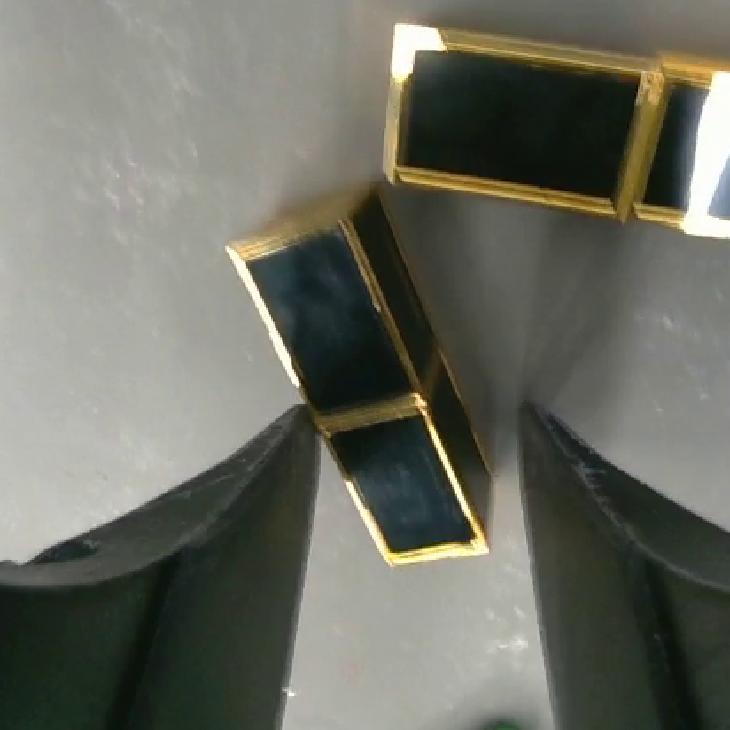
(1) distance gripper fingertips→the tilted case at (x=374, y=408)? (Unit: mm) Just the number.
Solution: 21
